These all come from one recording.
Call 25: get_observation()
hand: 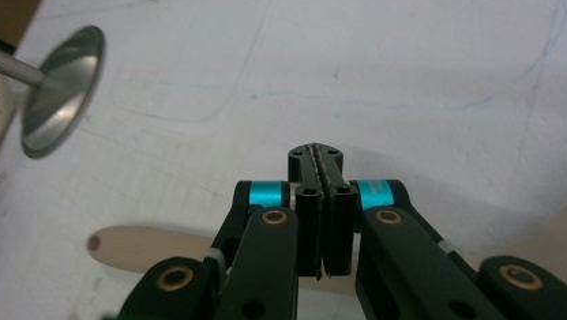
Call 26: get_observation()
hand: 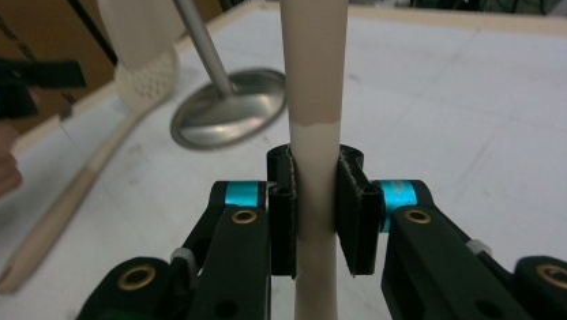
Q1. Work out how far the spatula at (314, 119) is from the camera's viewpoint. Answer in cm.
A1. 7.8

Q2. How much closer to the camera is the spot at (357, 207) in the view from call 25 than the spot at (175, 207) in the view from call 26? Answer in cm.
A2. 17.4

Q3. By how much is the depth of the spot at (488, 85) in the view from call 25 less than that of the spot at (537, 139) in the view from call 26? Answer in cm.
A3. 10.2

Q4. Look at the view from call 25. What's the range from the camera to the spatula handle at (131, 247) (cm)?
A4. 15.9

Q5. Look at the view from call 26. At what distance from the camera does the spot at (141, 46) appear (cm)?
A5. 28.5

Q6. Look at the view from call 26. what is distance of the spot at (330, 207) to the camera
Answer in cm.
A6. 9.1

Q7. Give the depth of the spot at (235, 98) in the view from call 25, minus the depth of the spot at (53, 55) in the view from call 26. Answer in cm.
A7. -134.2

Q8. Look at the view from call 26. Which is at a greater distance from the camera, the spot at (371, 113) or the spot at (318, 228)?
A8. spot at (371, 113)

